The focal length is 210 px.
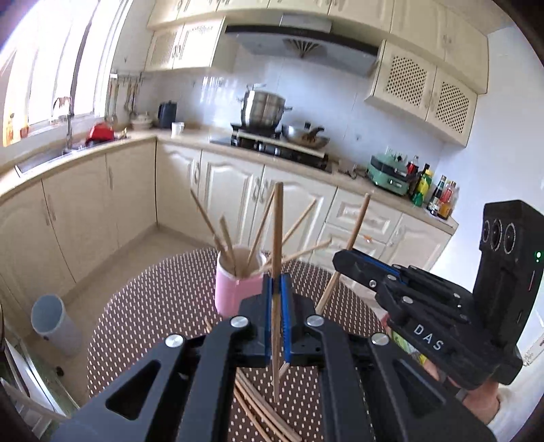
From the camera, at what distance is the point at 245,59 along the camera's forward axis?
4.263 ft

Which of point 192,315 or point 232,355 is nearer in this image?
point 232,355

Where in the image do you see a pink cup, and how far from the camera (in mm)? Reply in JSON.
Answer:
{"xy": [235, 292], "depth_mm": 304}

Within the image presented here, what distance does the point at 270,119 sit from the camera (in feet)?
3.97

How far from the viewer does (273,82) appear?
1357 millimetres

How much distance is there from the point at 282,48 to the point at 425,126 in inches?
43.95

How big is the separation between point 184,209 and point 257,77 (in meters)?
1.18

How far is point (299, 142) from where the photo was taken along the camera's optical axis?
114.9cm

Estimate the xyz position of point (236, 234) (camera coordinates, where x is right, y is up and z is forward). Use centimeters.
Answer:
(-24.2, -3.8, 136.9)

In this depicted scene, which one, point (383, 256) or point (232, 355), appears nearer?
point (232, 355)

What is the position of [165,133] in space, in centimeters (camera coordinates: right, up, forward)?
(-77.6, 68.0, 125.9)

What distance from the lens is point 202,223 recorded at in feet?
4.63

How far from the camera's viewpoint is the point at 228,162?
1.15 metres

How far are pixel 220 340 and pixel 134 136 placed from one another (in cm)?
149.7

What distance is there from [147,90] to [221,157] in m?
1.24

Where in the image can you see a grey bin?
(51, 323)

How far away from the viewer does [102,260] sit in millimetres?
1015

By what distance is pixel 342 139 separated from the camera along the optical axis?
4.685ft

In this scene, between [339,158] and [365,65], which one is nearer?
[365,65]
